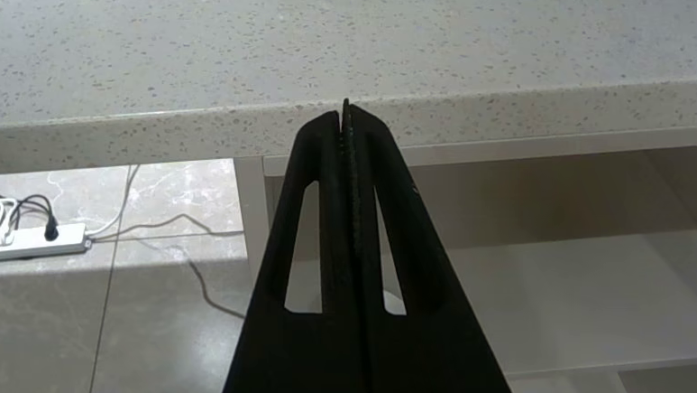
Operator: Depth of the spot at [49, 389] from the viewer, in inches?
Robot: 41.4 in.
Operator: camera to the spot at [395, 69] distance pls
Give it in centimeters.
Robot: 34.2 cm.
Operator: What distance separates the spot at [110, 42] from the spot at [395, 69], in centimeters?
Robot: 18.1 cm.
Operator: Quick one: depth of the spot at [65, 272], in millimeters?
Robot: 1195 mm.
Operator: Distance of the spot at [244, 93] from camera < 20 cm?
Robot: No.
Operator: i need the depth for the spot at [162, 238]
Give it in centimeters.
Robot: 125.5 cm.
